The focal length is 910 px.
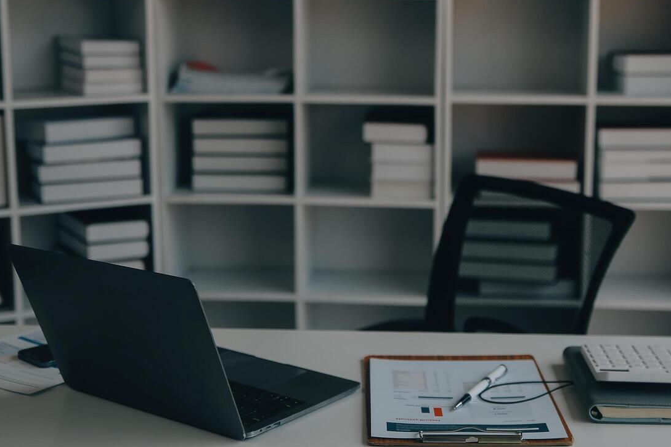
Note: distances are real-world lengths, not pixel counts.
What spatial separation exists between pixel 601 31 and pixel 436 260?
1.42m

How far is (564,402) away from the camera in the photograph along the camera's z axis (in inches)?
54.9

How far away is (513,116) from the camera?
10.4 ft

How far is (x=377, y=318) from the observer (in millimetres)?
3387

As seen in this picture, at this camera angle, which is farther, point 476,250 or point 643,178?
point 643,178

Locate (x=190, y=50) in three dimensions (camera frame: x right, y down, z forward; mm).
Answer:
(-519, -622, 3256)

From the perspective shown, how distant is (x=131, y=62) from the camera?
2934 mm

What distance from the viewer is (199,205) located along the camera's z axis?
337 cm

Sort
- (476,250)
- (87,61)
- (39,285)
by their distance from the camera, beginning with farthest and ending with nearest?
(87,61) > (476,250) > (39,285)

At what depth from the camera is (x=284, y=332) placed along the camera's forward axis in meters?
1.72

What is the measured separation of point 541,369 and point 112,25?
223 cm

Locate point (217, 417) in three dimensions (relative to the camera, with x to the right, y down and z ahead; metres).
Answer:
(-0.16, 0.27, 1.27)

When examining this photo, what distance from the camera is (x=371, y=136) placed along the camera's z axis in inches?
117

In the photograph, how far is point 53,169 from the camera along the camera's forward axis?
2.88 metres

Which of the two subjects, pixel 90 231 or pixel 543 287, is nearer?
pixel 543 287

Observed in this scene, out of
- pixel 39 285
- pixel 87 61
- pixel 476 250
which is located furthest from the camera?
pixel 87 61

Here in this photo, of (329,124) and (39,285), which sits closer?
(39,285)

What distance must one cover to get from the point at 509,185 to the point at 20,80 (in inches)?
73.4

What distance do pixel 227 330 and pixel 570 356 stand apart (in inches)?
25.0

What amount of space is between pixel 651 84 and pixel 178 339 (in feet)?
6.93

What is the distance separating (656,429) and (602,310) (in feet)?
6.69

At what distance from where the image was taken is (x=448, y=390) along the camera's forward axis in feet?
4.67

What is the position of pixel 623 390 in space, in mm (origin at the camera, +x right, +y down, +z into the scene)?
(431, 249, 1356)
